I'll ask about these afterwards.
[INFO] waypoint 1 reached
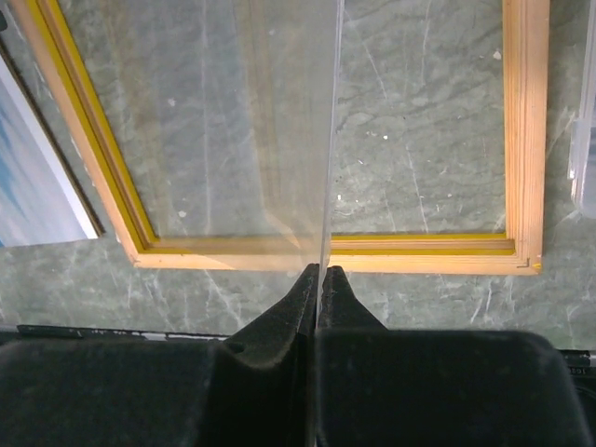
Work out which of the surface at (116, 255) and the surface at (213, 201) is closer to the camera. surface at (213, 201)
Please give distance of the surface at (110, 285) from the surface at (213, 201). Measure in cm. 18.7
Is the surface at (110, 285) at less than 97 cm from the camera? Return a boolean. True
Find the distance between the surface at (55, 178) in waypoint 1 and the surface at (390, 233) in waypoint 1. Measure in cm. 31.1
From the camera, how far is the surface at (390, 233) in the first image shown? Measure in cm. 28.7
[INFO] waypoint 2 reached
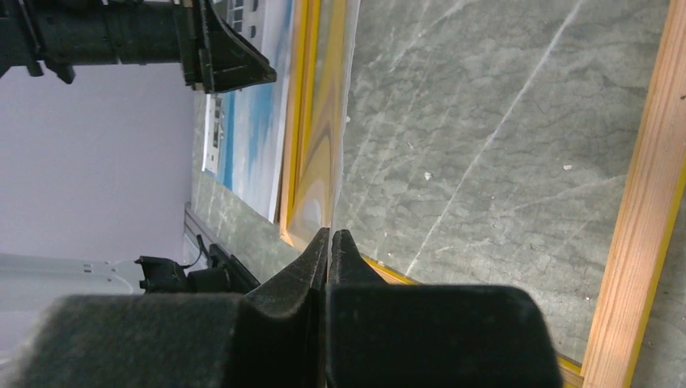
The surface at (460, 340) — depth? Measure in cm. 3.1
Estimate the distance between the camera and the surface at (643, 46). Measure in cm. 16.9
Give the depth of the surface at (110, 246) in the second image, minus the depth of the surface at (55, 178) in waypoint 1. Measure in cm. 33.3
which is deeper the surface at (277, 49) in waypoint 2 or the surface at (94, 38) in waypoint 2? surface at (277, 49) in waypoint 2
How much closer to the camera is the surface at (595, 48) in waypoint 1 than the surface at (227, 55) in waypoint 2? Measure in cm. 19.0
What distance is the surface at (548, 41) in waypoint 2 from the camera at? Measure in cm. 20.2
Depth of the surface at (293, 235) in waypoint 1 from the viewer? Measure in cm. 31.7
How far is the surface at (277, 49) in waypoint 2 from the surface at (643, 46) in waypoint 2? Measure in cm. 37.2
